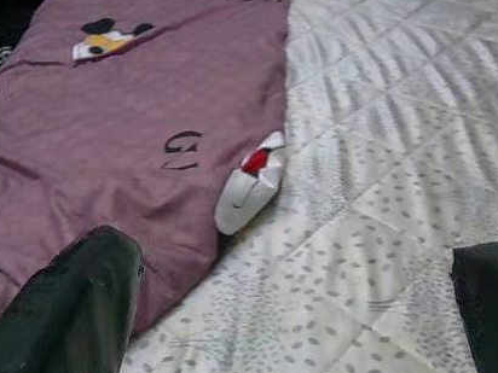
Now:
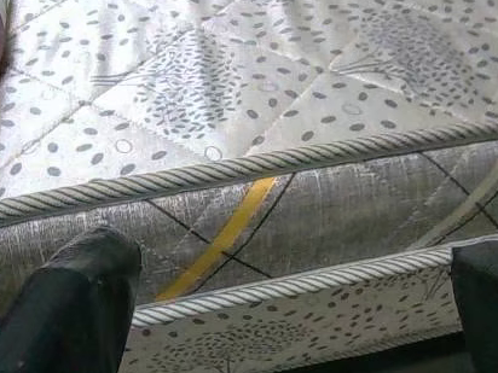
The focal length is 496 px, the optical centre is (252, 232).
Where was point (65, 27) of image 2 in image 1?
[338, 248]
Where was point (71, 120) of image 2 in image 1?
[359, 343]
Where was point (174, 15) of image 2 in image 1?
[421, 241]
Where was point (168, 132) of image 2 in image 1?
[436, 365]
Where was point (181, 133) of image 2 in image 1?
[447, 368]
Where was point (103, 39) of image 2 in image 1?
[369, 263]
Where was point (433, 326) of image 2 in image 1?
out of view
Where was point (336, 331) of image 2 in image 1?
out of view
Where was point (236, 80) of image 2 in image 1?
hidden
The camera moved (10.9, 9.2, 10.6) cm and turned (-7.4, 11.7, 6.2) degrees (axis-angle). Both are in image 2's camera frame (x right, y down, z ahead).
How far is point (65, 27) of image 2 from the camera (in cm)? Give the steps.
Match in image 1: (338, 248)
Lens distortion: small
With the camera's turn undone = (338, 248) rotated by (7.4, -11.7, -6.2) degrees = (234, 180)
Shift in x = 234 - 65 = 169 px
Pixels from centre = 234 - 252 = -18 px
Depth = (focal length * move right - pixels from centre * move ahead) / shift = (496 * 10.9 - (-18) * 10.6) / 169 = (5406.4 - (-190.8)) / 169 = 5597.2 / 169 = 33.1 cm
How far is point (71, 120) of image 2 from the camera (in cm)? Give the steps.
Match in image 1: (359, 343)
Lens distortion: small
With the camera's turn undone = (359, 343) rotated by (7.4, -11.7, -6.2) degrees = (263, 269)
Shift in x = 263 - 71 = 192 px
Pixels from centre = 263 - 252 = 11 px
Depth = (focal length * move right - pixels from centre * move ahead) / shift = (496 * 10.9 - 11 * 10.6) / 192 = (5406.4 - 116.6) / 192 = 5289.8 / 192 = 27.6 cm
